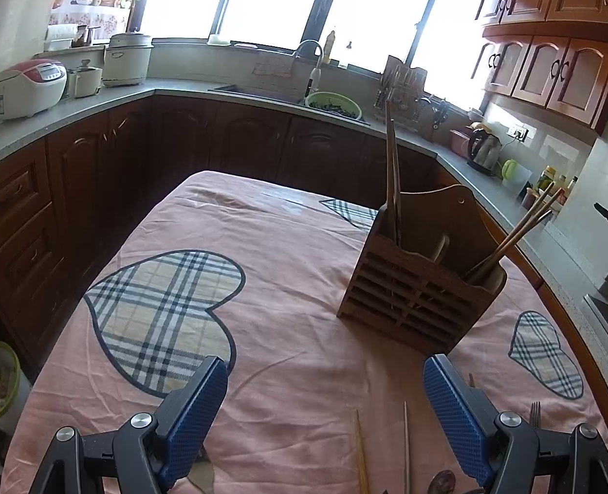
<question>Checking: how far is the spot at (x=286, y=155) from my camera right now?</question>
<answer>Roughly 139.9 cm.</answer>
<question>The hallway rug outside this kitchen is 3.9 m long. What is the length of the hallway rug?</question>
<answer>3.9 m</answer>
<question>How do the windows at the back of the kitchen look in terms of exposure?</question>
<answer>Very bright and overexposed</answer>
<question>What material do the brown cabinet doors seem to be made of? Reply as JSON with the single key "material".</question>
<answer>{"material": "wood"}</answer>
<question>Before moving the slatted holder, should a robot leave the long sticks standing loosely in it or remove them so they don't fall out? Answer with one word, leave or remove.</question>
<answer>Remove</answer>
